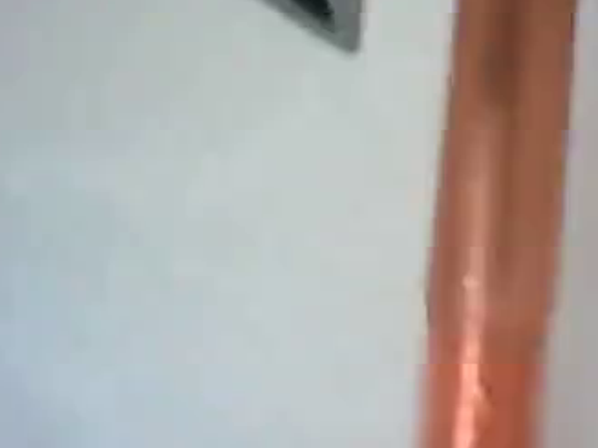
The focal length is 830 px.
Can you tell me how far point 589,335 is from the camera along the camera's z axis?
0.188 meters

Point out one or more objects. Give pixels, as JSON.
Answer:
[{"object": "bolt", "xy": [492, 297]}]

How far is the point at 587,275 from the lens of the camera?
0.590 feet

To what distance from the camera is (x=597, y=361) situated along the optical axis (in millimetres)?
192

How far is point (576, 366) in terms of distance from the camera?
192 millimetres
